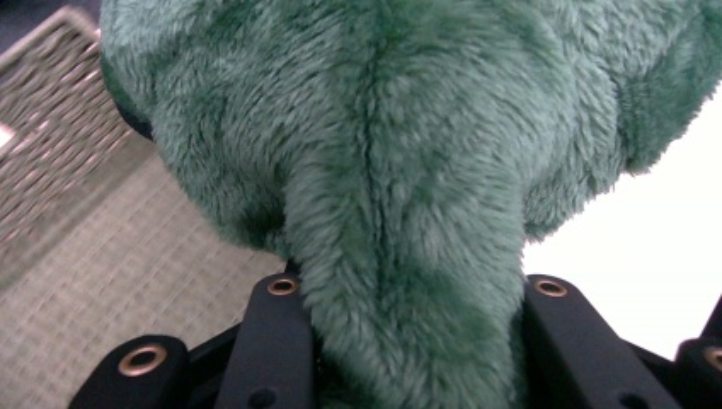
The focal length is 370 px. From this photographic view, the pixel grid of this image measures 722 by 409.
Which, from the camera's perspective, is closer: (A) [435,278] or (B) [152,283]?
(A) [435,278]

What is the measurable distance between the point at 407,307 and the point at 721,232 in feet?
1.243

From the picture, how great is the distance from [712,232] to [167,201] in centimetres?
46.0

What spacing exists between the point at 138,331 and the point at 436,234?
0.304m

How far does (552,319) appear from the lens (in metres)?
0.066

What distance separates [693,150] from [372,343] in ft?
1.320

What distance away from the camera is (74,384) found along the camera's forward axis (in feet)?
0.904

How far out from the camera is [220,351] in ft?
0.234

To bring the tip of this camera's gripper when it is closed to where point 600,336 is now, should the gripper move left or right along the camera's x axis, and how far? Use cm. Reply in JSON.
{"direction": "right", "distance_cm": 3.0}

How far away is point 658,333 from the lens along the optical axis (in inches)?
11.21

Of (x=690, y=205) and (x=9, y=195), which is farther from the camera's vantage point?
(x=690, y=205)

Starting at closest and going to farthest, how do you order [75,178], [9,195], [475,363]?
[475,363], [9,195], [75,178]

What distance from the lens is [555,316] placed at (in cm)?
6.6

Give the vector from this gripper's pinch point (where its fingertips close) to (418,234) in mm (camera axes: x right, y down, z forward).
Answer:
(0, -2, -49)

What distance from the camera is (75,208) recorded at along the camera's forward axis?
1.029 feet

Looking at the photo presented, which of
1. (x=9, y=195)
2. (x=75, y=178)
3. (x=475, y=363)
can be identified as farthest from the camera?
(x=75, y=178)

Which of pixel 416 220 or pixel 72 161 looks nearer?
pixel 416 220

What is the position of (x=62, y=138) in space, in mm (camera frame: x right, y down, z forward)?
(-226, -50, 277)

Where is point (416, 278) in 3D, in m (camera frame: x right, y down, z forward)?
(0.010, 0.013, 0.065)

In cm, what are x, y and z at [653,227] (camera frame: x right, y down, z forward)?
(24.6, 1.9, 30.8)

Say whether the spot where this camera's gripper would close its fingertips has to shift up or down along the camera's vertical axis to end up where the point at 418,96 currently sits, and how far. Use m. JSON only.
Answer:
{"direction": "up", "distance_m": 0.027}

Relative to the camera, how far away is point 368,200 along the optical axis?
67 mm

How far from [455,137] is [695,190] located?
14.61 inches

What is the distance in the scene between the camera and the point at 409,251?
0.065 meters

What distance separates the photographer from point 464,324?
0.064 meters

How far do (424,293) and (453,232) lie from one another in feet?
0.039

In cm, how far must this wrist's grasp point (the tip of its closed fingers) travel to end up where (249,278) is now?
21.4
